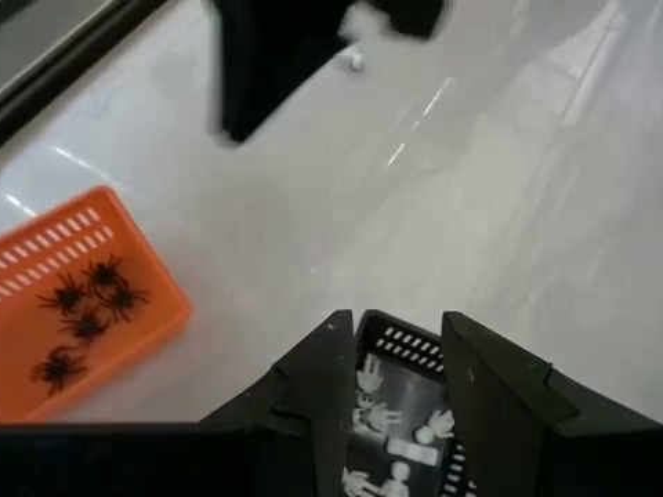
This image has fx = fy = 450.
[request] In the photo, is the black basket at (x=405, y=347) further right or further left than the black spider at (x=58, y=366)?
[reply] Right
[request] Based on this camera view, which vertical direction (up or down) moves the gripper toward the black basket at (x=405, y=347)?
[reply] Down
[request] down or up in the image to bring the gripper closer to the black spider at (x=58, y=366)?
[reply] Down
